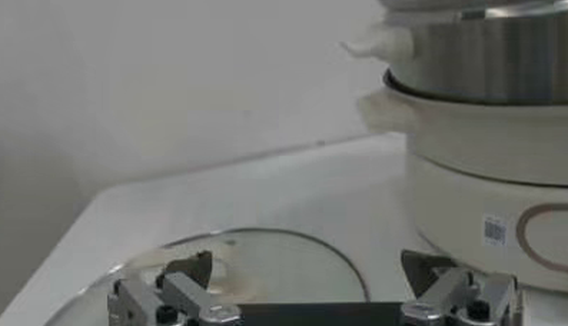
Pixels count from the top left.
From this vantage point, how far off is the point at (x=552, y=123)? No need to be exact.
11 in
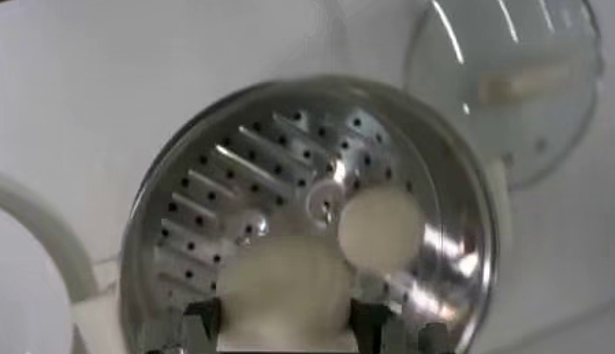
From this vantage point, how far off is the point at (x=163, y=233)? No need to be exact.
14 in
